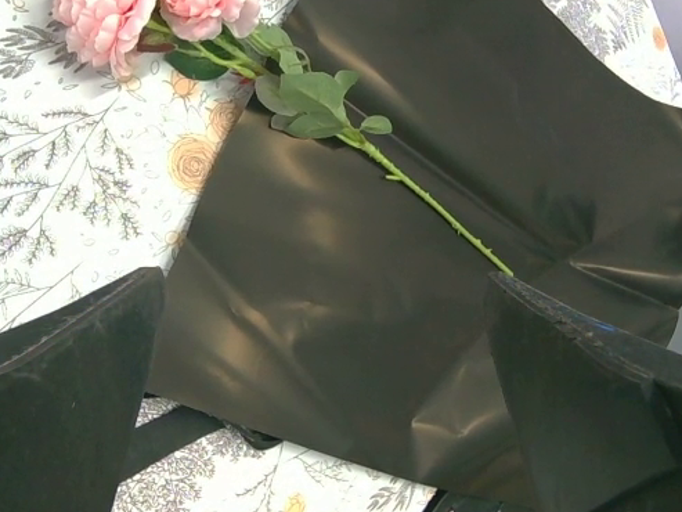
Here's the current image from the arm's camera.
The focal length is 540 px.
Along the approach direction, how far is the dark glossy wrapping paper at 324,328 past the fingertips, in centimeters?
10.9 cm

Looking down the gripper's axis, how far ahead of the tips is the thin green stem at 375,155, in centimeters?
23.2 cm

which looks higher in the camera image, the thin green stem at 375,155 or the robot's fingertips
the thin green stem at 375,155

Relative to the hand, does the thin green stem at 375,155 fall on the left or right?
right

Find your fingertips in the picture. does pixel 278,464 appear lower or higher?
lower

